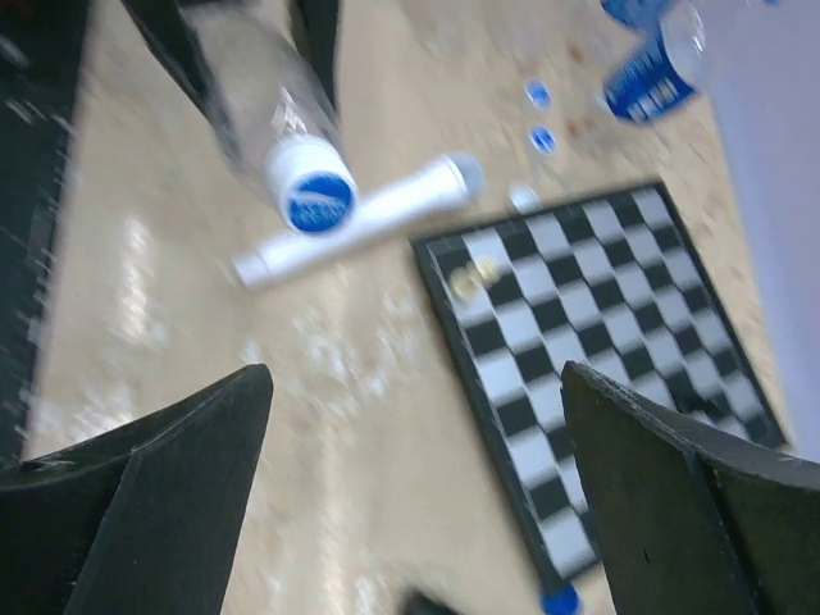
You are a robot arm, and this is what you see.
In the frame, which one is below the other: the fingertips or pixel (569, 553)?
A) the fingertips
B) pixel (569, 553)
B) pixel (569, 553)
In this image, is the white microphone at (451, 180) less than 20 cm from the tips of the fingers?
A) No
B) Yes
A) No
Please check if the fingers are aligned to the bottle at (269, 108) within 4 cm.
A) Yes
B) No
B) No
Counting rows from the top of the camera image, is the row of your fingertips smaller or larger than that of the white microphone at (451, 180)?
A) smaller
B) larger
B) larger
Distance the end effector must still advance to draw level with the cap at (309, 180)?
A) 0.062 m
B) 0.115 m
A) 0.062 m
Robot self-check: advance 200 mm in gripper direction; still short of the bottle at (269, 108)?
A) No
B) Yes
A) No
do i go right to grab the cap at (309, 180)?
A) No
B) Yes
A) No
